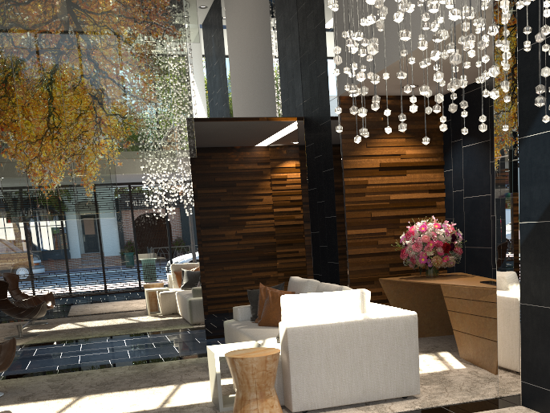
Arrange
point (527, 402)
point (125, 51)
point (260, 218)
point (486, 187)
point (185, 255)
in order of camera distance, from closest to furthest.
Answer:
point (527, 402) → point (486, 187) → point (125, 51) → point (185, 255) → point (260, 218)

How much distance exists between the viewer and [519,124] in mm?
4742

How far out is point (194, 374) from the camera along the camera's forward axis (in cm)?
667

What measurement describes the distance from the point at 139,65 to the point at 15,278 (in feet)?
9.51

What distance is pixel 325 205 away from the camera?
8797 millimetres

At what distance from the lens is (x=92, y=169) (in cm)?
791

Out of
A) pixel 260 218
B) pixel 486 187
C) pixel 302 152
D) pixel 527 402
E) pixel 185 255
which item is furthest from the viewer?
pixel 260 218

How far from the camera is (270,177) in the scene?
12.4 metres

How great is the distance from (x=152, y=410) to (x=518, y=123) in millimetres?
3432

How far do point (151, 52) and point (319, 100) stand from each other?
204 centimetres

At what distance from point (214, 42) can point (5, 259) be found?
12.1 ft

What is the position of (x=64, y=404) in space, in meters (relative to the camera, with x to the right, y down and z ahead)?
(-1.79, 1.67, 5.79)

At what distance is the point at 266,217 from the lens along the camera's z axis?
12.3 meters

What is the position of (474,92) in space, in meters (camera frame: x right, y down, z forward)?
(2.16, -1.22, 7.78)

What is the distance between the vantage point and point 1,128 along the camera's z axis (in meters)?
7.72

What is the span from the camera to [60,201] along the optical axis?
7.82 meters

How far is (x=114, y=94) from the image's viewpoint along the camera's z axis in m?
8.02

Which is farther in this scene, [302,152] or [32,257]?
[302,152]

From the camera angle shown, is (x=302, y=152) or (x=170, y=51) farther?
(x=302, y=152)

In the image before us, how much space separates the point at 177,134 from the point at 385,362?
163 inches

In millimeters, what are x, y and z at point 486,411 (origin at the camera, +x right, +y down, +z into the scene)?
(1479, 1409, 4589)

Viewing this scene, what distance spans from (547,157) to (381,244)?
389 cm
